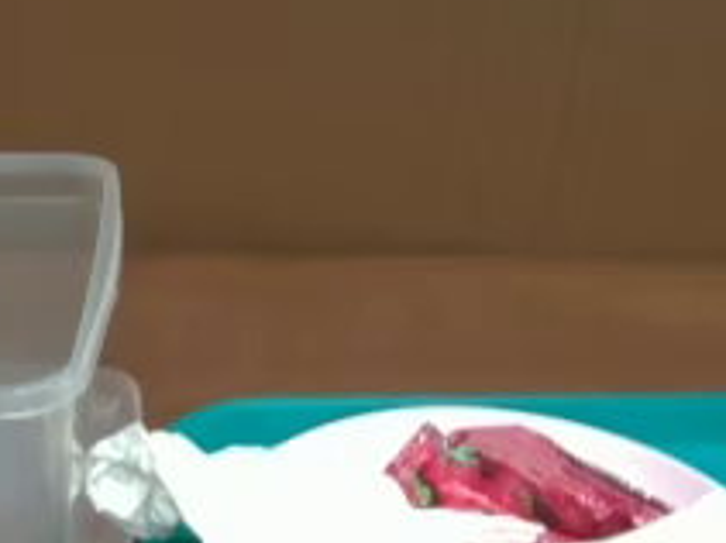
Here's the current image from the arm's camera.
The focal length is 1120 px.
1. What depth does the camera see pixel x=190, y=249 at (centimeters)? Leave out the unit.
62.3
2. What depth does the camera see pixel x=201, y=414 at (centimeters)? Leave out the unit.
42.4
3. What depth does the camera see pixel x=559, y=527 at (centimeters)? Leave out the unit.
37.2
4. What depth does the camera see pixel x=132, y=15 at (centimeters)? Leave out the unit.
57.1
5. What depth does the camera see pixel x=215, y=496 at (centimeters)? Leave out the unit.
33.6
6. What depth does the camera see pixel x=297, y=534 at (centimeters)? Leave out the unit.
35.5
